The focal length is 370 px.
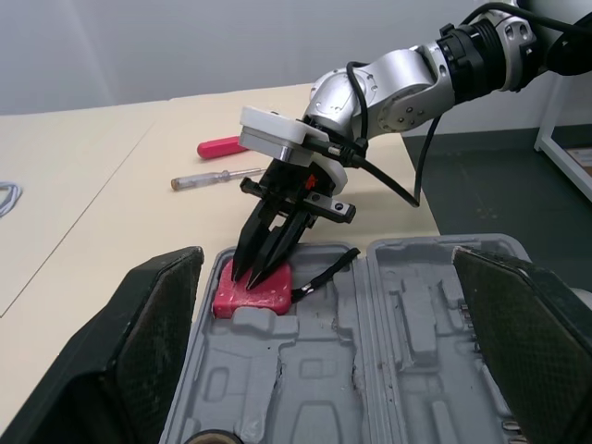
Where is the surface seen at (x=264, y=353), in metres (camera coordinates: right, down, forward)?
(-0.024, 0.088, 0.247)

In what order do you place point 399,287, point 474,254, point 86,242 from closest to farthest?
1. point 474,254
2. point 399,287
3. point 86,242

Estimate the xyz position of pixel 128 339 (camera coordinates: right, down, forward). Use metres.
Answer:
(-0.028, 0.019, 0.060)

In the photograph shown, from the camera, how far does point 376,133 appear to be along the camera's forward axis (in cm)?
30.8

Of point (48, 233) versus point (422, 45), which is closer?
point (422, 45)

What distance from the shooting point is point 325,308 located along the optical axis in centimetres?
26.9

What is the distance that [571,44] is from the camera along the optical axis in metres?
0.243

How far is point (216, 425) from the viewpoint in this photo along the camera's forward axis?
217 mm

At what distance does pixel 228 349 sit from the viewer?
25.3 cm

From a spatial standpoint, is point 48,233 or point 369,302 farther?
point 48,233

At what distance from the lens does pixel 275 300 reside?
0.268 meters

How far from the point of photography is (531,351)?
70 mm

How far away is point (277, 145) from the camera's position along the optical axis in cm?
22.1

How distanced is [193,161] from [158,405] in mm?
454

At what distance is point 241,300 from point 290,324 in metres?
0.041

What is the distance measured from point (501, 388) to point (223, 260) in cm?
25.4

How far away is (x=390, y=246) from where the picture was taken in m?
0.293

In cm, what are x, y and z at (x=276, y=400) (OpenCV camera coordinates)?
(-1.4, 10.9, 22.4)

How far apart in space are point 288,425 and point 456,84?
27.2 cm

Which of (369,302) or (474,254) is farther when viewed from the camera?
(369,302)

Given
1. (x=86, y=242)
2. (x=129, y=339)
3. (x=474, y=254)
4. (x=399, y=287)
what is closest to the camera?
(x=129, y=339)

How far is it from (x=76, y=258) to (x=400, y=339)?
0.326 m

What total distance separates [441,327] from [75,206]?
1.428ft
